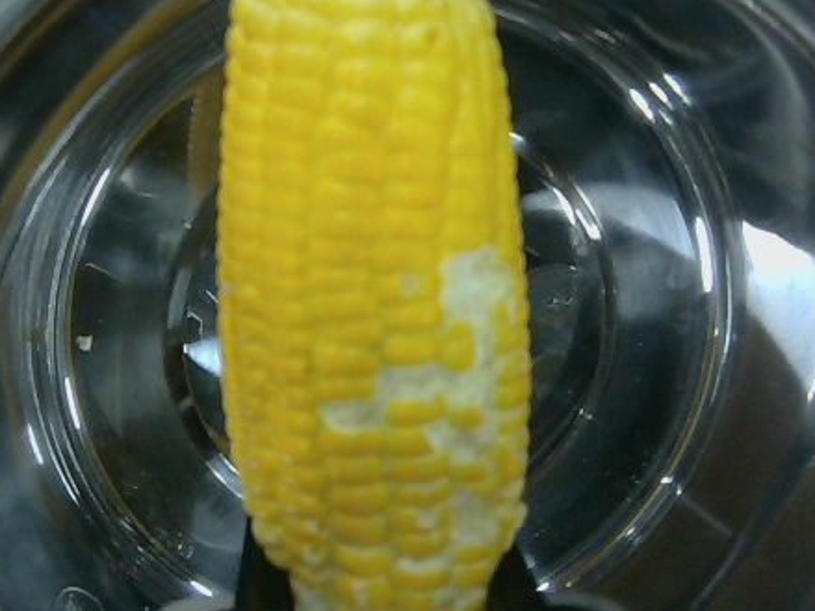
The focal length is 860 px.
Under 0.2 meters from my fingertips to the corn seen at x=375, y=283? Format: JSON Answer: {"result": true}
